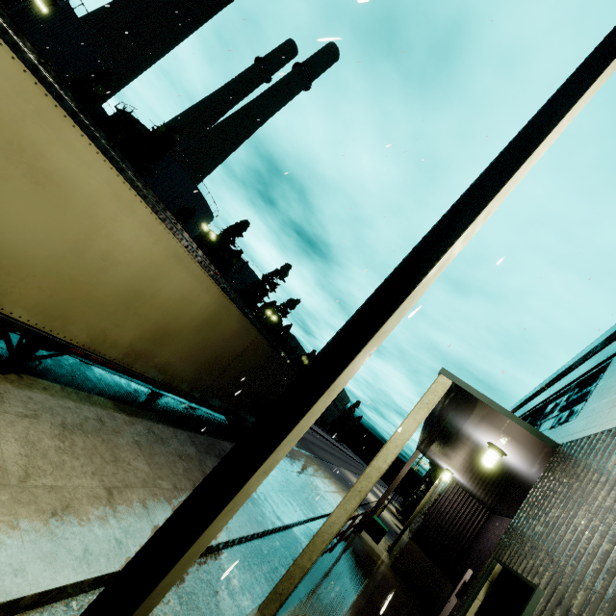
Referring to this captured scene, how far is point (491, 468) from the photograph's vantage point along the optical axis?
8.29 m

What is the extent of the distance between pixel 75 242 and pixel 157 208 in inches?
49.8

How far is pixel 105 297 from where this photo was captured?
5.22 metres

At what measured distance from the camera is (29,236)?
4062mm

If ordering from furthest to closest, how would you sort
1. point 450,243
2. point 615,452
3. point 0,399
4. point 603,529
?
point 0,399 > point 615,452 > point 603,529 > point 450,243

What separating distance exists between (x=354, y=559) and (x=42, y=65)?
14483mm

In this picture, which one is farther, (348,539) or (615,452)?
(348,539)

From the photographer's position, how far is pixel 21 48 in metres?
3.19

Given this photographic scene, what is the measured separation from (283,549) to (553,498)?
7.03 meters

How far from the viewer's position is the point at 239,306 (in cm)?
777

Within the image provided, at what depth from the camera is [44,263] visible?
4340 millimetres

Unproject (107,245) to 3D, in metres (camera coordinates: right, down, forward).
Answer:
(-3.13, -0.97, 4.81)

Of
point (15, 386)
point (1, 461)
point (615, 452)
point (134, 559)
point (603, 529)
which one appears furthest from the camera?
point (15, 386)

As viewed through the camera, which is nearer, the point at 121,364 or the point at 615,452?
the point at 615,452

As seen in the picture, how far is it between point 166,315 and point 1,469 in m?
3.31

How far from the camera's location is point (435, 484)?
1973 centimetres

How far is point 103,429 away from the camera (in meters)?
5.79

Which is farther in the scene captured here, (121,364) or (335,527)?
(121,364)

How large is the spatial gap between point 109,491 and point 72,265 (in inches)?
135

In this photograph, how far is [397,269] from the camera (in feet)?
5.88

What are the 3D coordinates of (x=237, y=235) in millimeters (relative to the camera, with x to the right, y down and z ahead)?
(-12705, -13050, 55312)

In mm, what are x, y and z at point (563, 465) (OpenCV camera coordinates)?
(3445, 2122, 4152)

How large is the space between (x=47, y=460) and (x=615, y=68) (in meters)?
7.34
